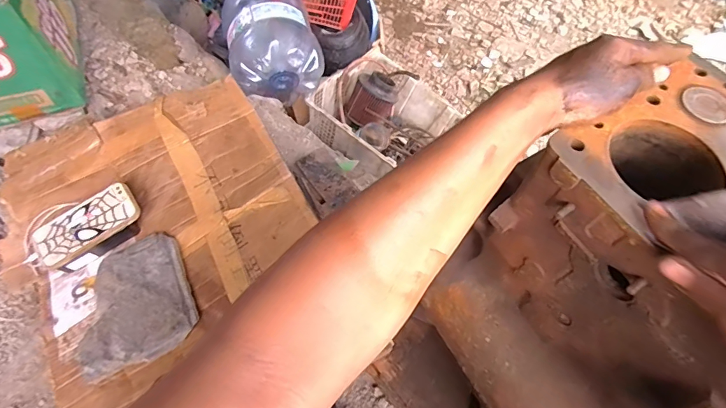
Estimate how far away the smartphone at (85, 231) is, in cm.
68.7
